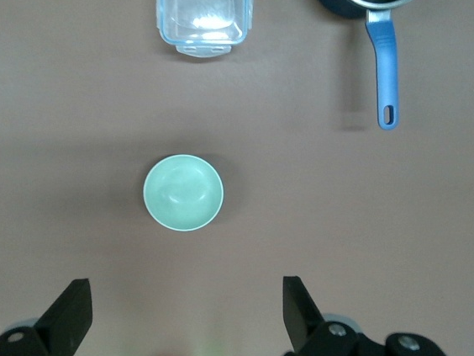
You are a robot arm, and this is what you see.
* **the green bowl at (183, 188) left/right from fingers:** left: 30 millimeters
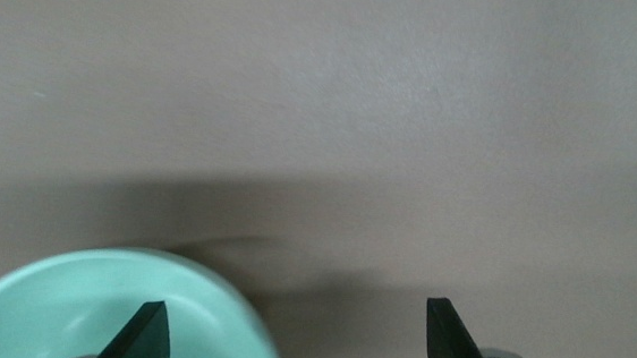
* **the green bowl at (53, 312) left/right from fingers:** left: 104 millimeters
